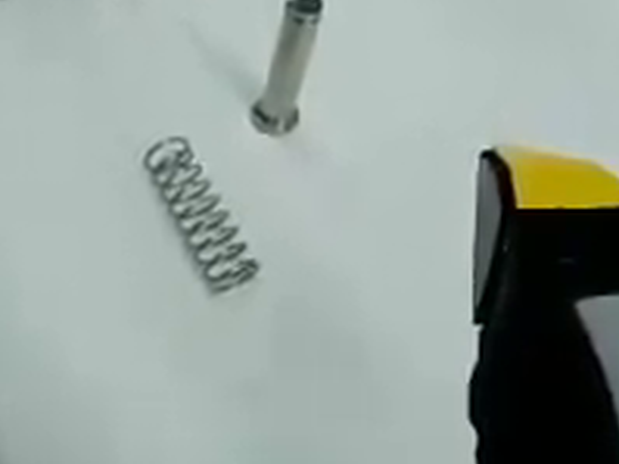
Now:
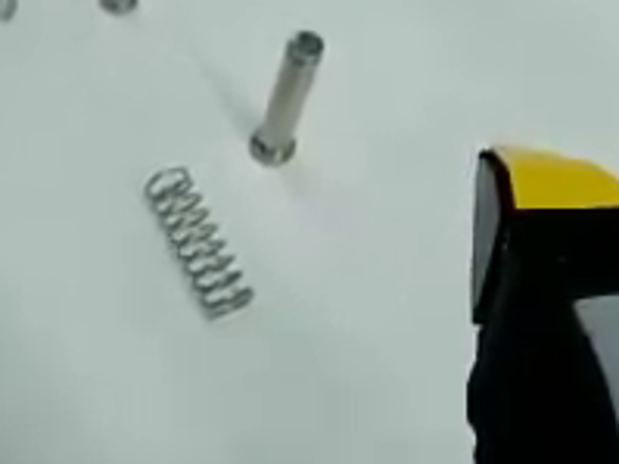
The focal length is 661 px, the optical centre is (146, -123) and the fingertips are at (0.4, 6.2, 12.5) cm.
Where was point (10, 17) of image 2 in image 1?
out of view
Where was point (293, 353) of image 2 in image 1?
[299, 329]
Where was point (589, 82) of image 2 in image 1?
[591, 52]
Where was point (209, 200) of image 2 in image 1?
[211, 171]
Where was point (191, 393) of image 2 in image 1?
[196, 375]
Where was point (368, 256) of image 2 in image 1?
[375, 227]
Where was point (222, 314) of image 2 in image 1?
[226, 288]
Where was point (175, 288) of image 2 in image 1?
[177, 262]
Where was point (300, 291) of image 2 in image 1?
[306, 263]
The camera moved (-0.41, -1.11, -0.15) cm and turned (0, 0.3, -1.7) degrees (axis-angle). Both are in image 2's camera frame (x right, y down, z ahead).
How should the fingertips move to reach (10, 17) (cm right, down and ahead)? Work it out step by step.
Match in image 1: out of view, so can't triangulate
Depth by eye ≈ 27.3 cm
Right of the camera ≈ -5.8 cm
Down from the camera ≈ 6.0 cm
Offset = (right, down, depth) - fingertips = (-5.8, 6.0, 27.3) - (0.4, 6.2, 12.5) = (-6.2, -0.2, 14.8) cm
If I closed now, would that point be between the fingertips? no
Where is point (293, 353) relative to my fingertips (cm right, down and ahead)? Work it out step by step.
Match in image 1: (299, 329)
Lens distortion: too large to triangulate
Depth by eye ≈ 15.4 cm
Right of the camera ≈ 4.3 cm
Down from the camera ≈ 14.0 cm
Offset = (right, down, depth) - fingertips = (4.3, 14.0, 15.4) - (0.4, 6.2, 12.5) = (3.9, 7.8, 2.9) cm
If I closed now, would that point be between the fingertips? no
